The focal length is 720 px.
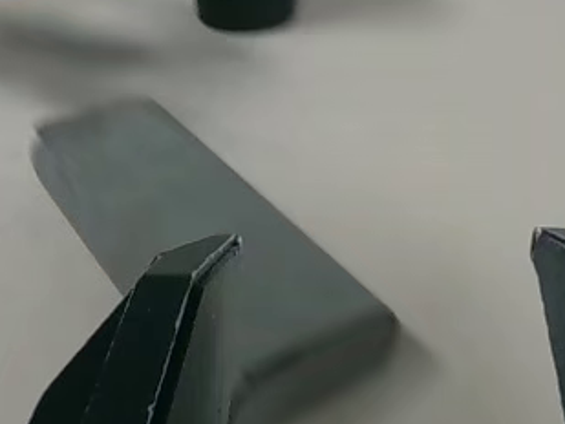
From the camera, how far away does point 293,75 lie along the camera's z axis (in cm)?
33.0

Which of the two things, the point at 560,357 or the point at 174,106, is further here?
the point at 174,106

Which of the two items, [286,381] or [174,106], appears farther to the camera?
[174,106]

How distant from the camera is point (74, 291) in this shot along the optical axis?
227mm

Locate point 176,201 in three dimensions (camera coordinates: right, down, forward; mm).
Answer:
(-33, -3, 227)

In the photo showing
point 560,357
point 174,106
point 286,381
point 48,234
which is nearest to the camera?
point 560,357

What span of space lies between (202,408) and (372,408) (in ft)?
0.398

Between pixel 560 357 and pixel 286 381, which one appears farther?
pixel 286 381

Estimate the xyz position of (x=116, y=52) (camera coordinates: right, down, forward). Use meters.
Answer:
(-0.082, -0.079, 0.356)

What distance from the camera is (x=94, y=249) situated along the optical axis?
224 mm

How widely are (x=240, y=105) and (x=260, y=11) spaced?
75mm

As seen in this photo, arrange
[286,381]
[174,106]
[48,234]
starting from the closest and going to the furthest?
1. [286,381]
2. [48,234]
3. [174,106]

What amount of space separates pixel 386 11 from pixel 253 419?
0.891 ft

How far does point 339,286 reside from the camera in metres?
0.193

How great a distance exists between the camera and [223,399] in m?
0.092

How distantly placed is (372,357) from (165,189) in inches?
3.35

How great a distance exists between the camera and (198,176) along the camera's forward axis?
0.238 m

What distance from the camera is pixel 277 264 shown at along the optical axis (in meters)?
0.202

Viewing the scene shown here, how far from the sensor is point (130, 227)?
8.61 inches

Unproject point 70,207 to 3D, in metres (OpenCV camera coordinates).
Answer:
(-0.069, -0.002, 0.237)

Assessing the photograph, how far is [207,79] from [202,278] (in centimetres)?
25.8

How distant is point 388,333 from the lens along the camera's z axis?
0.194 metres

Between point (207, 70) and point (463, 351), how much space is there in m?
0.191
